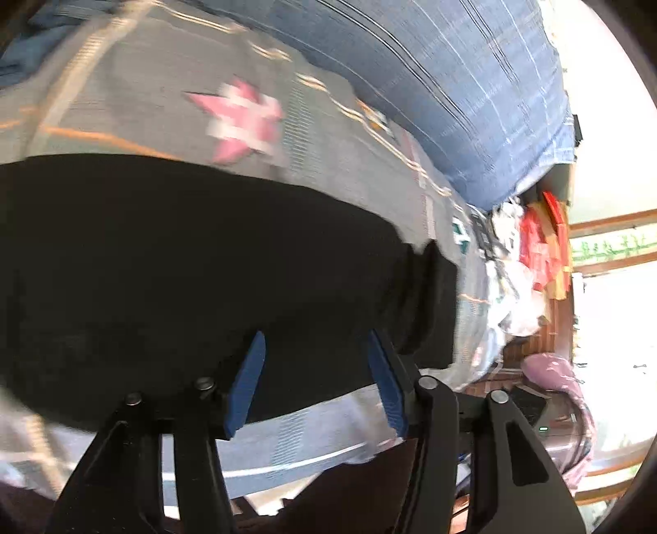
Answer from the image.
pixel (274, 323) or pixel (247, 382) in front ... Pixel (247, 382)
depth to pixel (370, 119) ... 11 inches
depth of pixel (212, 137) ... 5 inches
depth to pixel (433, 178) ... 15 inches
spatial distance pixel (247, 382) to pixel (433, 178) ... 17 inches
pixel (294, 104) depth ... 7 inches
pixel (213, 87) range from camera ... 5 inches
